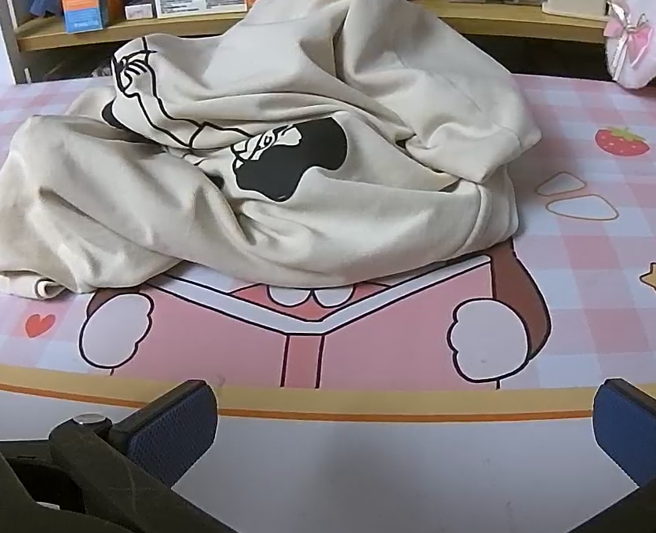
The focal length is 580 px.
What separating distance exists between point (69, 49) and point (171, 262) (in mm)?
409

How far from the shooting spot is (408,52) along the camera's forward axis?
0.310m

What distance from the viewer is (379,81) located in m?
0.285

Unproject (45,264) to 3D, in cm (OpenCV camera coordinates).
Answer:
(-13.9, 0.0, 26.5)

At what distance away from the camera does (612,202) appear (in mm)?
292

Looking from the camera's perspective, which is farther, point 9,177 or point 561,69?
point 561,69

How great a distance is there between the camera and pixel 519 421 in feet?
0.644

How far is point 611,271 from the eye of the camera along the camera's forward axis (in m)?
0.251

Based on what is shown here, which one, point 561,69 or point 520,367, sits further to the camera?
point 561,69

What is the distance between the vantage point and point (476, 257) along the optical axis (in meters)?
0.266

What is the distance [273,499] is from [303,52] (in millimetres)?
199

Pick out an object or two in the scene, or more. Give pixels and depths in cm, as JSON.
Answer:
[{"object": "shelf", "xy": [476, 18], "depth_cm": 43.6}]

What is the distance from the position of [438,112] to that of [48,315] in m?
0.211

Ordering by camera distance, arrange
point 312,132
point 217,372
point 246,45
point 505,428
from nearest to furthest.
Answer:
1. point 505,428
2. point 217,372
3. point 312,132
4. point 246,45

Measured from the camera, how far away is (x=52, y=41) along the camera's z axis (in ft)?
1.664

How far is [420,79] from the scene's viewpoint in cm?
27.8

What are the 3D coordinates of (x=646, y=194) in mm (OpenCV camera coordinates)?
(180, -41, 296)

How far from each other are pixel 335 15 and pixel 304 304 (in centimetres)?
15.3
